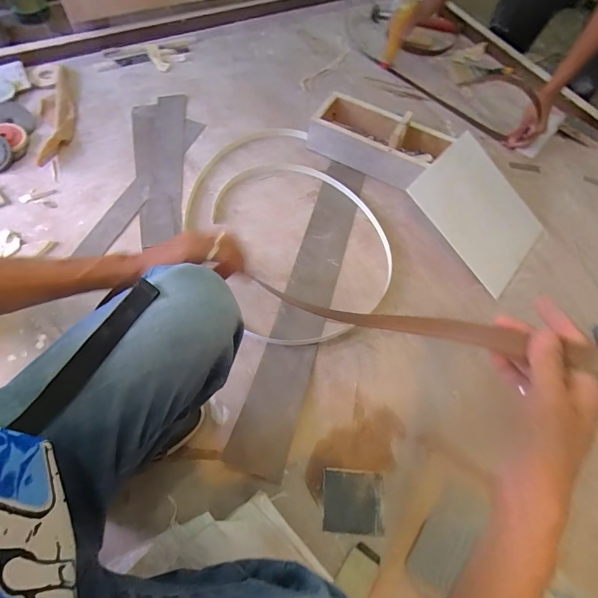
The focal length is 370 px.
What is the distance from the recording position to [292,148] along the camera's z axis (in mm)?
1000

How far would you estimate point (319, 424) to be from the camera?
0.665m

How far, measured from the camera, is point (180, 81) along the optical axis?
1.111 meters

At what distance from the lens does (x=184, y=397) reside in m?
0.359

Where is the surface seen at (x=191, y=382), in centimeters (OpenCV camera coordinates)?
(-10.2, 8.0, 34.9)

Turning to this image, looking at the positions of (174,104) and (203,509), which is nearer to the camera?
(203,509)

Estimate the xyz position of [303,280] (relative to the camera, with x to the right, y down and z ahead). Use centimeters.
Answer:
(0.9, -4.0, 81.1)

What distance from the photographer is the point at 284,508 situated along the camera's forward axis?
1.968ft

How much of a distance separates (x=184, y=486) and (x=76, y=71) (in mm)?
1221

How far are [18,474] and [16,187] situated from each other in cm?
89.7

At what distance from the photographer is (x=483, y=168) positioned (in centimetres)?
85.3

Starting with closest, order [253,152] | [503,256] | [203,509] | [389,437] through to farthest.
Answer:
1. [203,509]
2. [389,437]
3. [503,256]
4. [253,152]

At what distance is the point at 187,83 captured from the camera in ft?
3.628

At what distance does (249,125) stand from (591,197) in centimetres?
97.4

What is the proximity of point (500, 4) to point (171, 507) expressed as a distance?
6.317 ft

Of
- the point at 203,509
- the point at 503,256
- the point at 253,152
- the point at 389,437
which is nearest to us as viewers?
the point at 203,509

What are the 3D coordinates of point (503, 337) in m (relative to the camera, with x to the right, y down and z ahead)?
(0.182, 0.035, 0.325)

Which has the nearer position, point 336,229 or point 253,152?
point 336,229

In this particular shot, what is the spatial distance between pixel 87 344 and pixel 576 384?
1.288 feet

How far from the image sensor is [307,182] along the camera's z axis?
95.3 cm

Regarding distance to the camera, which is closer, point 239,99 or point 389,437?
point 389,437

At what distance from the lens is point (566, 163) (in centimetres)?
108.6

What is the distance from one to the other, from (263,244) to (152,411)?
0.560 metres
